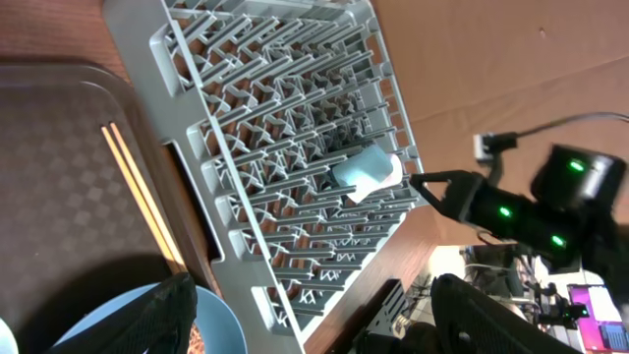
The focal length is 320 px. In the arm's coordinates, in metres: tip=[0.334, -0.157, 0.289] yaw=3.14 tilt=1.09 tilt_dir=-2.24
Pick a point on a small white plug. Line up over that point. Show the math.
Small white plug: pixel (484, 147)
Where the gripper would land: (56, 281)
Offset right in the image ≈ 0.356 m
Offset up in the image ≈ 0.172 m
Image right, in the arm's axes = (cos(yaw), sin(yaw)) = (cos(3.14), sin(3.14)) = (-1.000, 0.002)
Image up, in the arm's axes = (-sin(yaw), cos(yaw)) = (-0.002, -1.000)
Move = offset right × image right + offset up × image up = 0.356 × (-1.000, 0.002) + 0.172 × (-0.002, -1.000) = (-0.356, -0.171) m
New position = tip + move = (0.334, -0.157) + (-0.356, -0.171) = (-0.022, -0.328) m
Distance to move = √((-0.356)² + (-0.171)²) = 0.395 m
Lined up before the move (within 0.02 m)? 0.395 ≥ 0.02, so no
